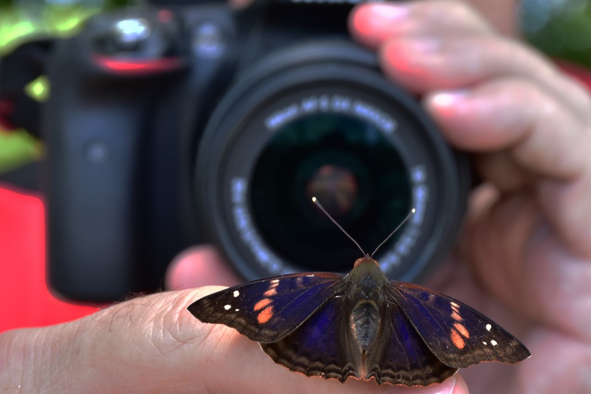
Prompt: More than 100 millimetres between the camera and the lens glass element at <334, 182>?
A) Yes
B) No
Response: A)

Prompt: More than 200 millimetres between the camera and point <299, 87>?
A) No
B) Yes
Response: B)

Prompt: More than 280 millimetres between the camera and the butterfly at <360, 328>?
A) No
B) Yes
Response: A)

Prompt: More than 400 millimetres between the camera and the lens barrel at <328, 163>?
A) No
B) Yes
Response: A)

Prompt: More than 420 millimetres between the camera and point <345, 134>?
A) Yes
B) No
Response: B)

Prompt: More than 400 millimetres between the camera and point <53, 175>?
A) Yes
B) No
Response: B)

